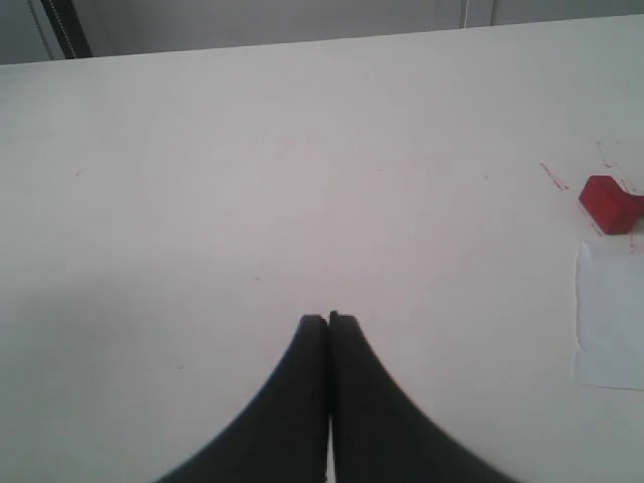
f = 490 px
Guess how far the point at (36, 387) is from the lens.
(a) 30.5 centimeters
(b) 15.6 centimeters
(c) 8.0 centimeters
a
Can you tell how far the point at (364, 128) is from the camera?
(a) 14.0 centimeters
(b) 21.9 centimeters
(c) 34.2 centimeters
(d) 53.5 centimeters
d
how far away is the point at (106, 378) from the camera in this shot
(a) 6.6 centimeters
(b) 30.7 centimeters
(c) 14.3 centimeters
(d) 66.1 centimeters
b
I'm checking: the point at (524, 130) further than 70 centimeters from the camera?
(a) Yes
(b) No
b
